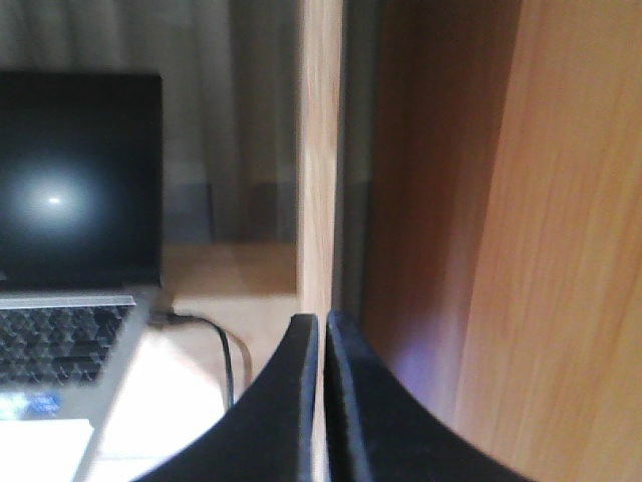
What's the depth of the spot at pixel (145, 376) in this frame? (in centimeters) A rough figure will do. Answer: 44 cm.
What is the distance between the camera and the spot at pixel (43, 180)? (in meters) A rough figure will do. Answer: 0.49 m.
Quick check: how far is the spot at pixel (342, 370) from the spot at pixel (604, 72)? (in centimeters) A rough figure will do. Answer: 21 cm.
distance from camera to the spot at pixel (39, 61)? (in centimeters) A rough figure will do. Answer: 59 cm.
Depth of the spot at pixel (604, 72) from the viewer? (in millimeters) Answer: 232 mm.
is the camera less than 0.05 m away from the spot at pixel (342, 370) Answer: No.
